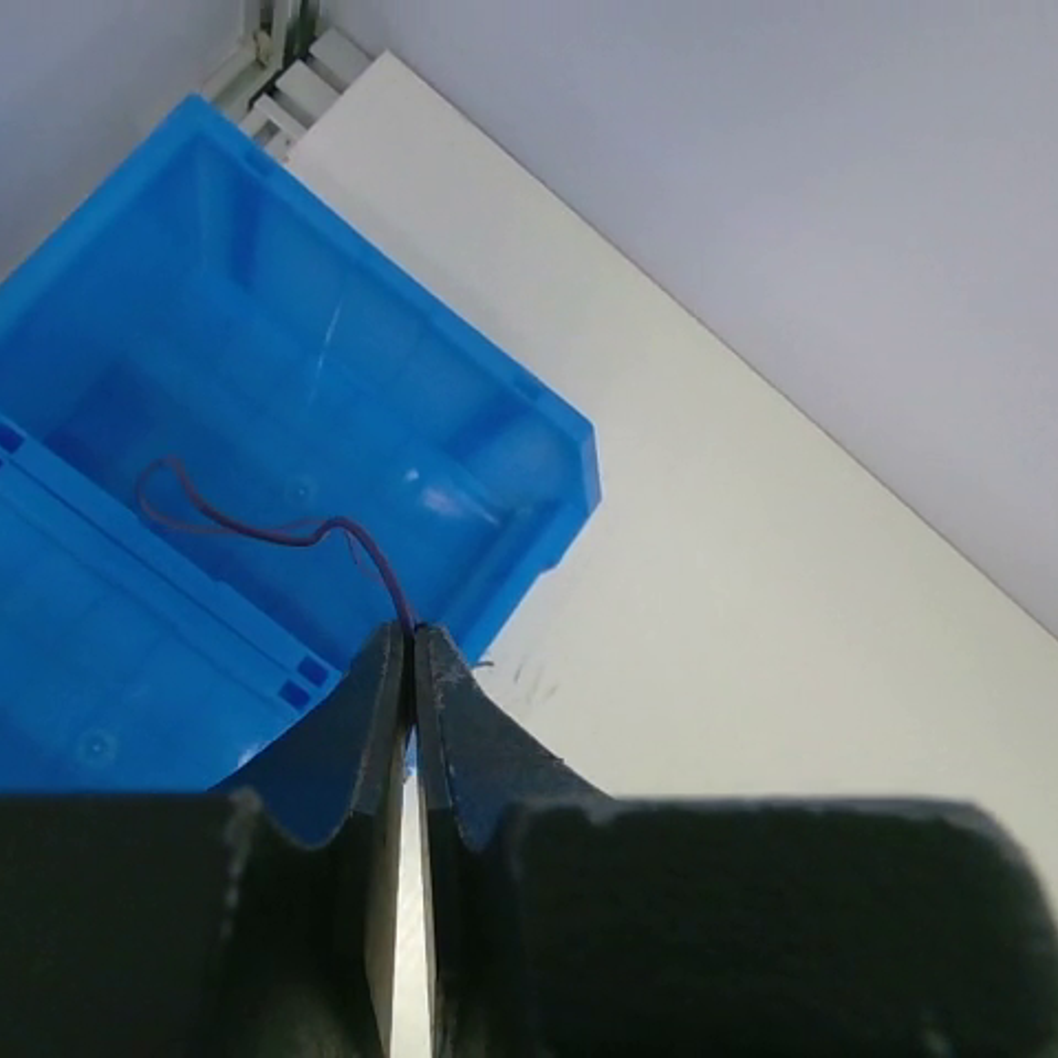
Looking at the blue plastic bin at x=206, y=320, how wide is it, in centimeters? 14.6 cm
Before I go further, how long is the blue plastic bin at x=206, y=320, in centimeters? 23.6 cm
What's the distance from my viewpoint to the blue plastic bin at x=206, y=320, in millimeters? 430 mm
